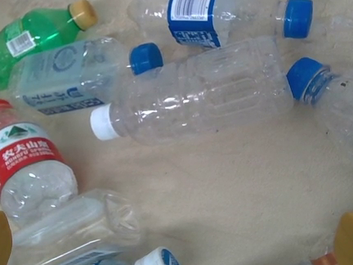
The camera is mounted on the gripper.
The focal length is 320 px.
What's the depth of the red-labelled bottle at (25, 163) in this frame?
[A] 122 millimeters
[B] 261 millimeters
[B] 261 millimeters
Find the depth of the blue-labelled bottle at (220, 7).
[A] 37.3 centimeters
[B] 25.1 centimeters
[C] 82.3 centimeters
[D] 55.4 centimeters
[B] 25.1 centimeters
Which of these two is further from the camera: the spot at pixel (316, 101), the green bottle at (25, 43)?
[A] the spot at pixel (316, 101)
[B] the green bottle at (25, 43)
[B] the green bottle at (25, 43)
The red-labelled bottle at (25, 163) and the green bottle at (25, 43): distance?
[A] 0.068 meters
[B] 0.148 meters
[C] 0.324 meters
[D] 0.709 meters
[B] 0.148 meters
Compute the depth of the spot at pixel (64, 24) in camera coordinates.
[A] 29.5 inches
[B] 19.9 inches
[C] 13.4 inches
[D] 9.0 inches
[C] 13.4 inches
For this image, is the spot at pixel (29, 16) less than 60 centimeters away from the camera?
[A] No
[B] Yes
[B] Yes
